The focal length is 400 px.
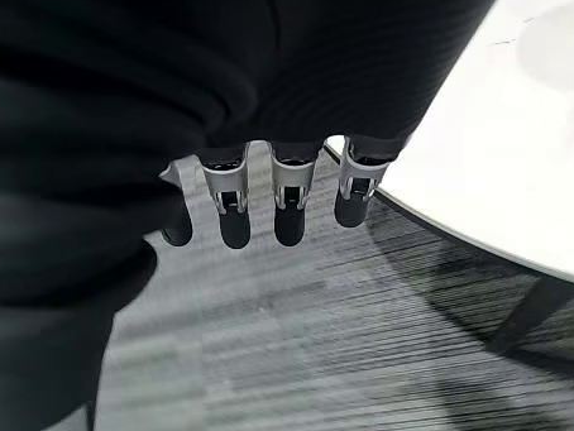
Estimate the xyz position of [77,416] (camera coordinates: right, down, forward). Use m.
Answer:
(-0.035, 0.034, 0.063)

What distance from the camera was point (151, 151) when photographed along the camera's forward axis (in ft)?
0.202

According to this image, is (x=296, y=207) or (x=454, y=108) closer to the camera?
(x=296, y=207)

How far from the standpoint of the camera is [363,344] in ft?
2.030

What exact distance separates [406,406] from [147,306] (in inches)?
20.01

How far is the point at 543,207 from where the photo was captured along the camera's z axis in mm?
245

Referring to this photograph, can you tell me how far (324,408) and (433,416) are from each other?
158 millimetres

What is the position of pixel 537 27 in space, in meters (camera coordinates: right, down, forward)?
(0.159, -0.119, 0.275)

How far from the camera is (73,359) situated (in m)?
0.058

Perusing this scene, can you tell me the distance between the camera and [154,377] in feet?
2.393

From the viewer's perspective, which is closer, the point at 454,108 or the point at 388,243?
the point at 454,108

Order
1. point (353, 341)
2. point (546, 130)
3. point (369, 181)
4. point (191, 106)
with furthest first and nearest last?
1. point (353, 341)
2. point (546, 130)
3. point (369, 181)
4. point (191, 106)

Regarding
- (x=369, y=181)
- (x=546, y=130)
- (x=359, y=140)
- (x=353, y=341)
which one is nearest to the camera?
(x=359, y=140)

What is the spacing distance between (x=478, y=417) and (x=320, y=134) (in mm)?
590

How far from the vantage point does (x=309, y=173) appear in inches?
5.67

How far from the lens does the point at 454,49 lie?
72mm

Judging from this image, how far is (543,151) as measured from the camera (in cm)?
25.3

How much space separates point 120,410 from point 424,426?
553 mm

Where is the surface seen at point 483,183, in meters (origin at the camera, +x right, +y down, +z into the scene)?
(0.123, -0.019, 0.262)

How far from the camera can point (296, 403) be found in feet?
2.059

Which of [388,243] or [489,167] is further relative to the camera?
[388,243]

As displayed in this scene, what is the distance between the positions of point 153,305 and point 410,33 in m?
0.791

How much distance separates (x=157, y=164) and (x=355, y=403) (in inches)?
24.55
